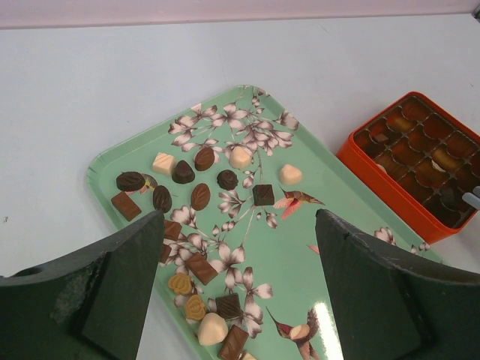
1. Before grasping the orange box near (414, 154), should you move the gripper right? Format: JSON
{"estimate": true}
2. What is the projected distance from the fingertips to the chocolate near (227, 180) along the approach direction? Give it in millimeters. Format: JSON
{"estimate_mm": 174}
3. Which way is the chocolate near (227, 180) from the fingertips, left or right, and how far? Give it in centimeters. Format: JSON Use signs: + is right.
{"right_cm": -1.8}
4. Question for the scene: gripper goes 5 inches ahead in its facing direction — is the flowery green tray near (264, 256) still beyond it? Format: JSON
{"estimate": false}
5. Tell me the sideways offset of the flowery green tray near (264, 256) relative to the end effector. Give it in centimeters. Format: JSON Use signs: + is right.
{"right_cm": 2.9}
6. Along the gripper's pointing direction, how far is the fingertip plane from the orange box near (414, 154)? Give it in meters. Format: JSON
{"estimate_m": 0.223}
